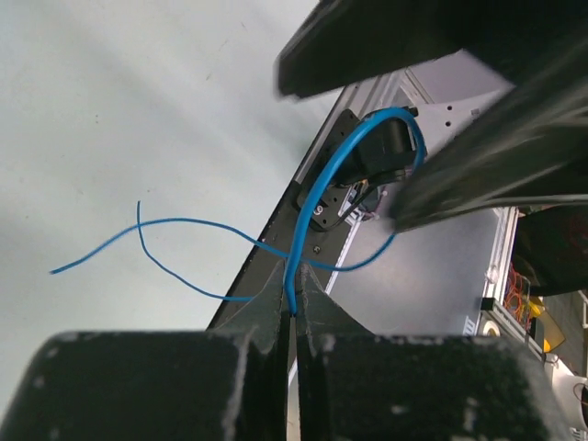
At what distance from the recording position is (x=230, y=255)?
426 mm

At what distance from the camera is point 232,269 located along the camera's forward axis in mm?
425

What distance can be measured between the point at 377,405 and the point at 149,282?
0.376 m

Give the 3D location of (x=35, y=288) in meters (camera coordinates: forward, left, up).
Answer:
(0.311, 0.229, -0.057)

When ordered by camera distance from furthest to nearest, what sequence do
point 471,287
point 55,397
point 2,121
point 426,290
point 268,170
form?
point 471,287, point 426,290, point 268,170, point 2,121, point 55,397

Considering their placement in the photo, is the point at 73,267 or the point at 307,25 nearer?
the point at 307,25

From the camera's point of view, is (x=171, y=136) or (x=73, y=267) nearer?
(x=73, y=267)

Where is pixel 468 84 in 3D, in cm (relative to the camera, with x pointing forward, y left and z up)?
(69.4, -33.3, 27.2)

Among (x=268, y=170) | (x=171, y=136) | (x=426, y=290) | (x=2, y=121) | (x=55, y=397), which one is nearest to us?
(x=55, y=397)

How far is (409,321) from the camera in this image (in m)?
0.606

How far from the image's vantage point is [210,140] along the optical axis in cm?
43.2

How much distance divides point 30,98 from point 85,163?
0.071 meters

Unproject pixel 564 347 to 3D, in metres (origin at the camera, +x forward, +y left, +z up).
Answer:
(2.801, -2.108, -0.981)

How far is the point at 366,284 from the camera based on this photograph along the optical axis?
55.5 cm

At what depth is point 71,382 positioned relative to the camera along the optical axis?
32 millimetres

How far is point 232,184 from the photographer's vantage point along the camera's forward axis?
44.1 centimetres

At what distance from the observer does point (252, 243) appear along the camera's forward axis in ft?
1.465

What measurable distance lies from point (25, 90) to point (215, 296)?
0.271 metres

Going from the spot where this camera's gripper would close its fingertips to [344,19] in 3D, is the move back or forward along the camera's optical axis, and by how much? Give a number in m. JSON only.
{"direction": "back", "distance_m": 0.049}

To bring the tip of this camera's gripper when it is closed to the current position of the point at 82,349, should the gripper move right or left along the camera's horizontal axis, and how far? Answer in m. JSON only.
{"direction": "left", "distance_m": 0.018}

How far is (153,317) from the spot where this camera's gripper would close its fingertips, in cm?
27.2

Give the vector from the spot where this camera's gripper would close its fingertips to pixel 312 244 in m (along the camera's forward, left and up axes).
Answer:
(0.348, -0.023, -0.012)

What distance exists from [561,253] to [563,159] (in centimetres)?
154.2

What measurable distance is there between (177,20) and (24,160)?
239 millimetres

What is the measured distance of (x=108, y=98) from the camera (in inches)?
14.51

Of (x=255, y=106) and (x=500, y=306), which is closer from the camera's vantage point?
(x=255, y=106)
